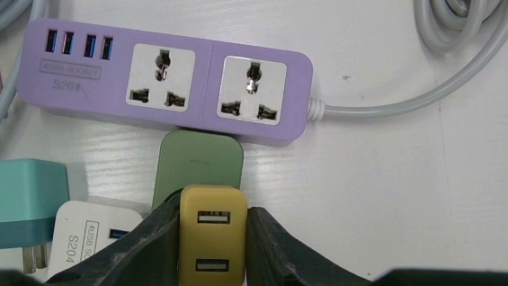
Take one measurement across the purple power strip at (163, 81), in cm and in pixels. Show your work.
Physical span ≈ 15.6 cm
Endpoints: (22, 61), (309, 102)
Span in the image = √((309 − 22)² + (102 − 61)²) = 290 px
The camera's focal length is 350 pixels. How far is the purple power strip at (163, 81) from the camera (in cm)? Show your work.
Depth = focal length × physical span ÷ span in the image = 350 × 15.6 ÷ 290 = 18.8 cm
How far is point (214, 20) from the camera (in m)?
0.218
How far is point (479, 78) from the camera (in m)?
0.214
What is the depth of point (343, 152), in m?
0.215
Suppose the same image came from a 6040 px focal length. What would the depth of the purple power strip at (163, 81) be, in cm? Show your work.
Depth = focal length × physical span ÷ span in the image = 6040 × 15.6 ÷ 290 = 324.9 cm
